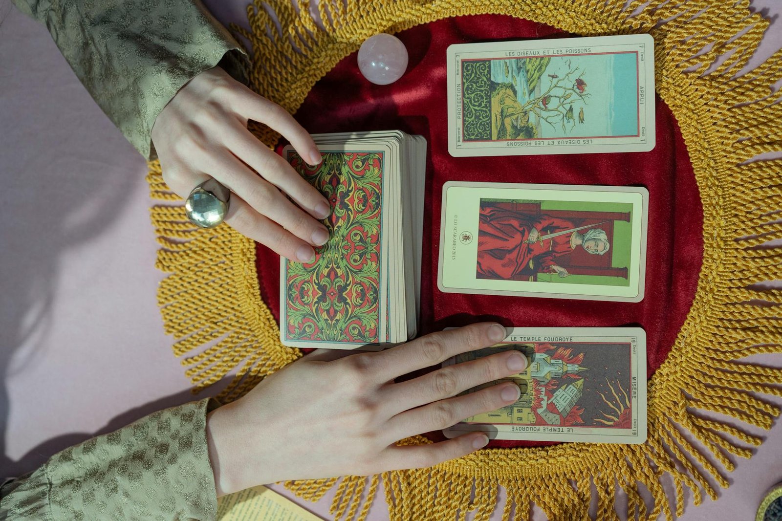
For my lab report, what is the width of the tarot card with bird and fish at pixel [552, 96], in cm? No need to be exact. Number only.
7
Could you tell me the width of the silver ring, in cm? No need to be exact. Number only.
2
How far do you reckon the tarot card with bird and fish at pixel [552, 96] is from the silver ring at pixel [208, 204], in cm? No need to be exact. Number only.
20
